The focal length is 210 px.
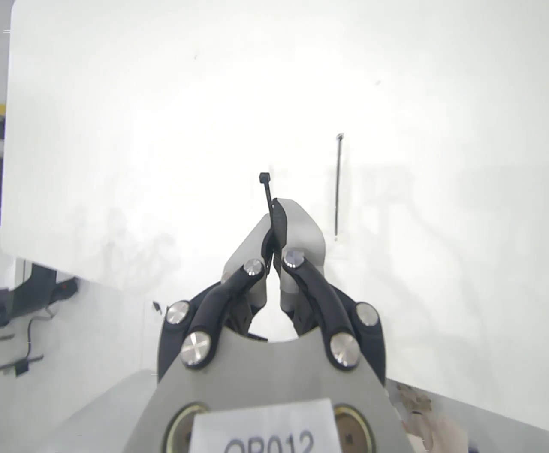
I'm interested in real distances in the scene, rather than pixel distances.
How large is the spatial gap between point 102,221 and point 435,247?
48.0 cm

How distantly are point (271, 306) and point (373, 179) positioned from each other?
17.9 centimetres

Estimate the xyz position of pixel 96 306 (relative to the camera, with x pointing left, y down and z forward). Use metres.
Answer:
(1.354, 0.671, 1.410)

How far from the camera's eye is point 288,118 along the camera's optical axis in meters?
0.222

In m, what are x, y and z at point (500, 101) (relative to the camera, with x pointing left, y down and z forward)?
(-0.182, -0.094, 0.157)

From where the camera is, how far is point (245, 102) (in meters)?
0.242

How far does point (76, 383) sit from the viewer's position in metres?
1.570

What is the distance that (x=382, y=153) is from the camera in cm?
18.8

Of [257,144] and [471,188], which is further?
[257,144]

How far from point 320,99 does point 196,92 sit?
0.578 ft

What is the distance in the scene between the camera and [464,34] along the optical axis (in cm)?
16.5

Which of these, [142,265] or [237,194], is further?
[142,265]

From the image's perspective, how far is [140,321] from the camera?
1.307 meters

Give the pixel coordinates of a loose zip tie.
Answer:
(336,184)

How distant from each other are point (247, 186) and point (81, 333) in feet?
7.185

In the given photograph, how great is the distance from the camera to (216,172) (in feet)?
0.839

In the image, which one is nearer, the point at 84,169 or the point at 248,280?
the point at 248,280

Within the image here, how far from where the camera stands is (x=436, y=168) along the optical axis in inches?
6.80

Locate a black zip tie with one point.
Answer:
(268, 193)
